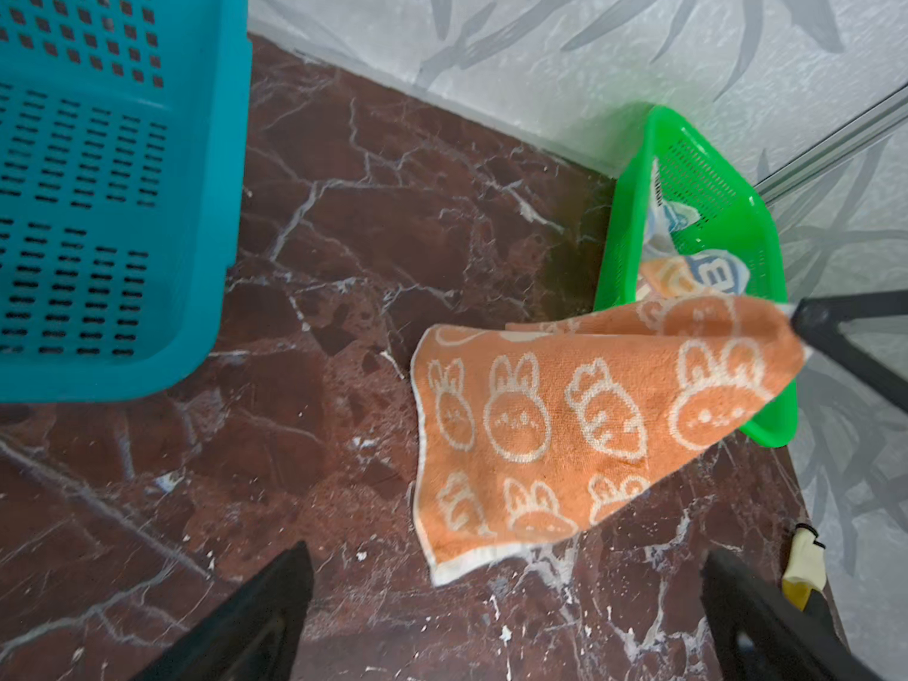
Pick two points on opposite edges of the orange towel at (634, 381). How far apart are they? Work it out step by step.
True size ≈ 25.5 cm
Opposite edges: (419, 462), (788, 324)
Size in pixels = √((788 - 419)² + (462 - 324)²) = 394 px
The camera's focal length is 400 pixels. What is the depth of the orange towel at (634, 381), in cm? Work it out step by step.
Depth = focal length · true size / size in pixels = 400 · 25.5 / 394 = 25.9 cm
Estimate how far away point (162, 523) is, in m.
0.232
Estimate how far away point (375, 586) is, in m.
0.277
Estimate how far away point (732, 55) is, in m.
0.495
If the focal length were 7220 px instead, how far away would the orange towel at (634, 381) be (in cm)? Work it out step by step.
Depth = focal length · true size / size in pixels = 7220 · 25.5 / 394 = 467.3 cm
